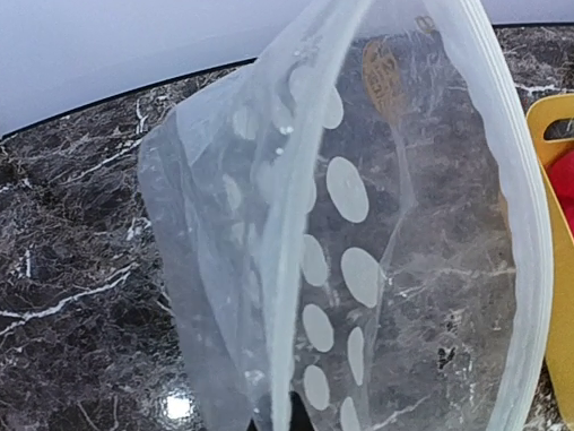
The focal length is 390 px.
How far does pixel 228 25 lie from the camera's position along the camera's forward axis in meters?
0.493

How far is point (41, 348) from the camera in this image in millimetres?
344

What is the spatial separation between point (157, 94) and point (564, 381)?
22.99 inches

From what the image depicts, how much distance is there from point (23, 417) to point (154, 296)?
0.208m

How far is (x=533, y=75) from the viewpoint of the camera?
463mm

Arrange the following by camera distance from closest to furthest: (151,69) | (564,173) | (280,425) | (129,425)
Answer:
(280,425)
(129,425)
(564,173)
(151,69)

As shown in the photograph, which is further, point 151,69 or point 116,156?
point 151,69

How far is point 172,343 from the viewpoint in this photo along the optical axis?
34.0 cm

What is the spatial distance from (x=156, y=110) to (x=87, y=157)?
0.376 feet

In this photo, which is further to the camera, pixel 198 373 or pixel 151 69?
pixel 151 69

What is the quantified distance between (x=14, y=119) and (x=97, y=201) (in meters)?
0.295

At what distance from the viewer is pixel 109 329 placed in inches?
13.83

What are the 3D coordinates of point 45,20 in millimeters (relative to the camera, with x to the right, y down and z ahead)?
(-330, -265, 413)

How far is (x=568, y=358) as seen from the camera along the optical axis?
23.8 centimetres

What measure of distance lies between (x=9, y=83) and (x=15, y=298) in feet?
1.115

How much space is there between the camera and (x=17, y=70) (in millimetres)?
461

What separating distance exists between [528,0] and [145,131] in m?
0.655

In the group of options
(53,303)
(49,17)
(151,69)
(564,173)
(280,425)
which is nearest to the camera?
(280,425)

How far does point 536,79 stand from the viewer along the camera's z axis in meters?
0.459

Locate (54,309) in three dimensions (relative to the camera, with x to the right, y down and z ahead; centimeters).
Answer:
(-25.4, 10.5, 36.6)

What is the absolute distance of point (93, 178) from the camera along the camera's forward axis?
0.449 metres

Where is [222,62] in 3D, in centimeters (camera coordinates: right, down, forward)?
(-9.6, -22.8, 54.4)

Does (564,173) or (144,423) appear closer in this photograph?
(144,423)
